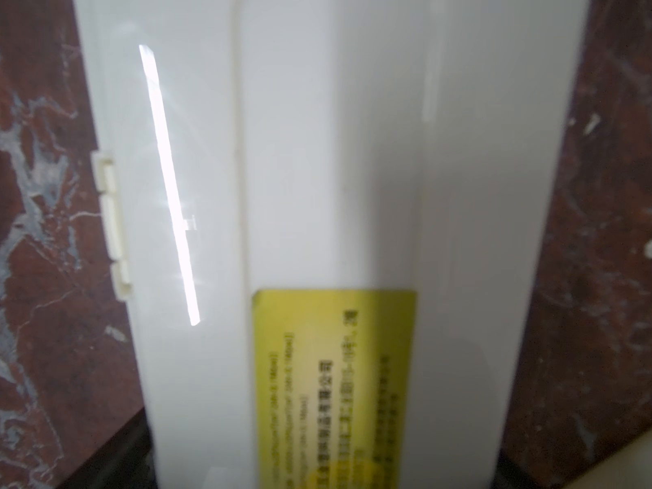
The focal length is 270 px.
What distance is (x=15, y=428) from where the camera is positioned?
0.290 feet

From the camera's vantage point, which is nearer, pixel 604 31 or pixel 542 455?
pixel 604 31

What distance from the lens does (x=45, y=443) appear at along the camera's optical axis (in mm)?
91

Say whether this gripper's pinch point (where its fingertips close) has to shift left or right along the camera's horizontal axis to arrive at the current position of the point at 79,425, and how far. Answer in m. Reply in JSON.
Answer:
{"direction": "left", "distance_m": 0.080}

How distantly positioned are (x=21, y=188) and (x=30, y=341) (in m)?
0.048

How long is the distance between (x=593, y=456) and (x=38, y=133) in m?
0.209

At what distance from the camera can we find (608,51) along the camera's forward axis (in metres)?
0.081

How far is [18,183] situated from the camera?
72mm

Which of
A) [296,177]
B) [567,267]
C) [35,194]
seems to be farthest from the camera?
[567,267]

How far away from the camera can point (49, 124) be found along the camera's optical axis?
70 mm

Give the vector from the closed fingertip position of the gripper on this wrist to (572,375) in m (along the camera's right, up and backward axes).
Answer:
(0.092, 0.010, -0.008)

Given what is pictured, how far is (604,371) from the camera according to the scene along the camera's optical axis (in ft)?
0.338

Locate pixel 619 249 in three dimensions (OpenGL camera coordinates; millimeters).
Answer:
(88, -1, -94)

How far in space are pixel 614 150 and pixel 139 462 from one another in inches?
5.69

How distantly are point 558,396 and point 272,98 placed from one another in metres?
0.128

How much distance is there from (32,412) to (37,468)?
0.078ft

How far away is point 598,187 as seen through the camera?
8.9 centimetres

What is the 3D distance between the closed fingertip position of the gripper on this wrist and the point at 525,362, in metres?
0.077

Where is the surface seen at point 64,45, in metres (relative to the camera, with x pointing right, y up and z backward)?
(-0.070, 0.050, -0.067)

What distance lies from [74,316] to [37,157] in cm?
4.7

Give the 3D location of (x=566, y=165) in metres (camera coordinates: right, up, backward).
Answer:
(0.068, 0.021, -0.087)

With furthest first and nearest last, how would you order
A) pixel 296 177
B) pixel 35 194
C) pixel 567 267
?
pixel 567 267 → pixel 35 194 → pixel 296 177

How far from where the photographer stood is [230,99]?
47 mm

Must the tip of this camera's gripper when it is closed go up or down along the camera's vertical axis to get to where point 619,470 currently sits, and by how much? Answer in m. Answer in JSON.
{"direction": "down", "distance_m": 0.026}

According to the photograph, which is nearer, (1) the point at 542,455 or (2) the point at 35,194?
(2) the point at 35,194

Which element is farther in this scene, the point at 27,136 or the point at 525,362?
the point at 525,362

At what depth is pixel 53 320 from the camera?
81mm
